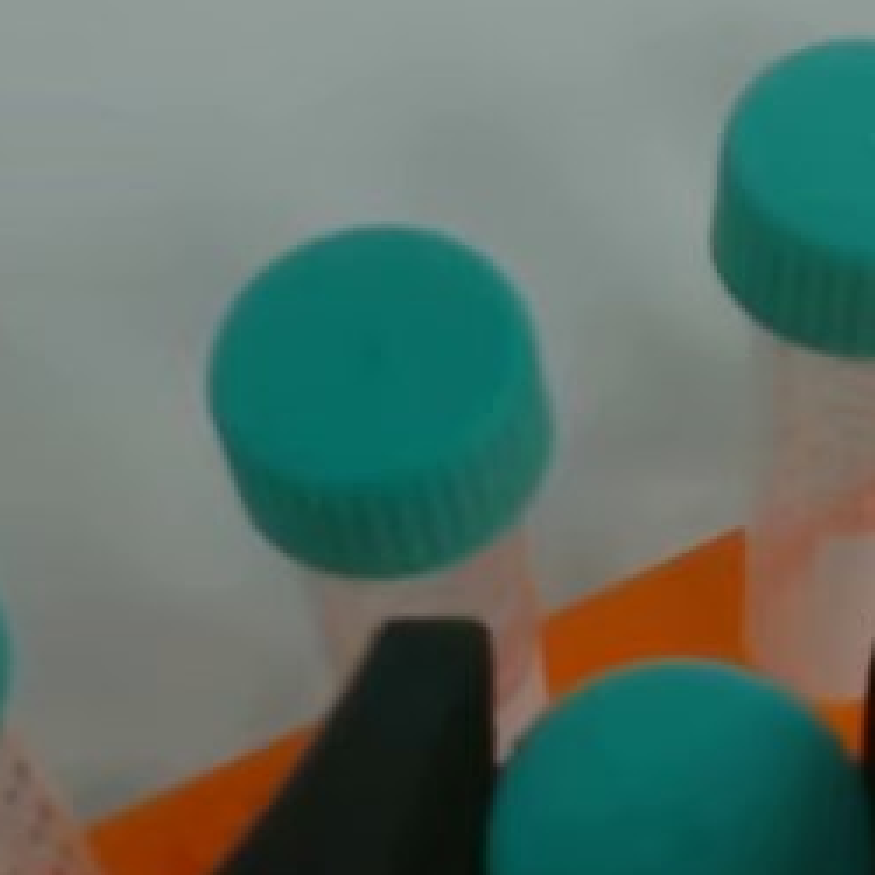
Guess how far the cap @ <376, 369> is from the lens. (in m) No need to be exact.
approximately 0.13 m
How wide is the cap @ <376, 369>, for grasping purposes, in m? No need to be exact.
approximately 0.02 m
